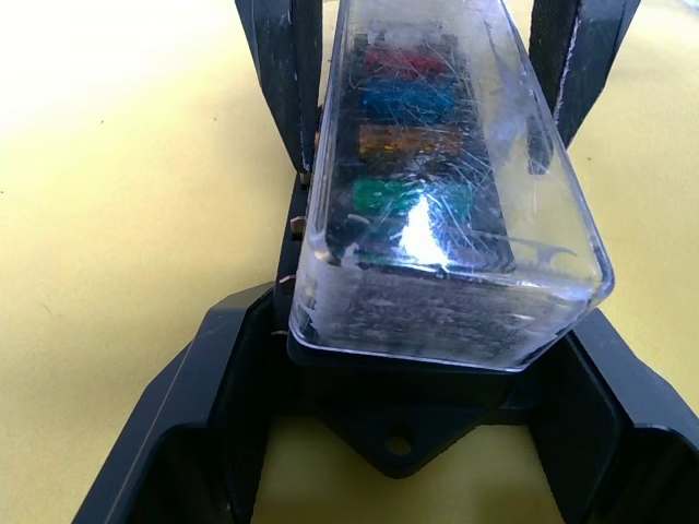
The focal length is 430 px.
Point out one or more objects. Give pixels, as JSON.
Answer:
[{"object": "clear cover", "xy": [447, 207]}]

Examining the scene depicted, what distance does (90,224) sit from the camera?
0.118 metres

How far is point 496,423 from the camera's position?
83 mm

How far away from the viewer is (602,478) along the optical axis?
6.1 cm

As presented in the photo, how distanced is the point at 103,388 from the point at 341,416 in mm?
52

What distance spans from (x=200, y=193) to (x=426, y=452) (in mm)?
93

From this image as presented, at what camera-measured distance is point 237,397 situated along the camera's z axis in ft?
0.204

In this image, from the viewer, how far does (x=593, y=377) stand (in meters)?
0.061

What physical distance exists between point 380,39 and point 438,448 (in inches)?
3.02

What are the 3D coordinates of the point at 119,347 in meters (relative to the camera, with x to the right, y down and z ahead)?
(-0.051, 0.020, 0.094)

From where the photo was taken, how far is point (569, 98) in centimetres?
8.7

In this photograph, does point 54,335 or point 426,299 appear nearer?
point 426,299

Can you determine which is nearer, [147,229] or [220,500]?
[220,500]

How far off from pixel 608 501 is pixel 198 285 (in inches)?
3.57

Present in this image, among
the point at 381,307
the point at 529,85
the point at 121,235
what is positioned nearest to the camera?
the point at 381,307

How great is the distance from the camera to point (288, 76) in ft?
0.288

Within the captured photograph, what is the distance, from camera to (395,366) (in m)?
0.066

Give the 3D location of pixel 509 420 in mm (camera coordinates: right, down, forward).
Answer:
(30, 31, 80)
